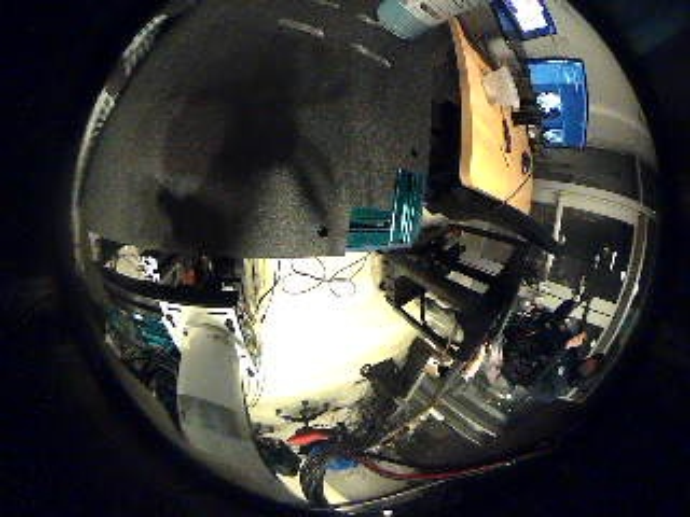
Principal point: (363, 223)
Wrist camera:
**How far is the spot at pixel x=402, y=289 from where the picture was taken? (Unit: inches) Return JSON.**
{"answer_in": 40.9}

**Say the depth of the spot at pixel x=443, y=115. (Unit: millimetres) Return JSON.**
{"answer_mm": 674}

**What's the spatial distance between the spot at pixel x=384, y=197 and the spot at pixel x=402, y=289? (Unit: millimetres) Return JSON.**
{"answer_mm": 1043}

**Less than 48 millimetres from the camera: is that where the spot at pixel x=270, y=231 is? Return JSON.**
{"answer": false}

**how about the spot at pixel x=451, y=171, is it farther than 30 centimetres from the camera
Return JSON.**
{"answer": true}

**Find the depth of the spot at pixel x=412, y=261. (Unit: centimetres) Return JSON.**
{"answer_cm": 85.6}

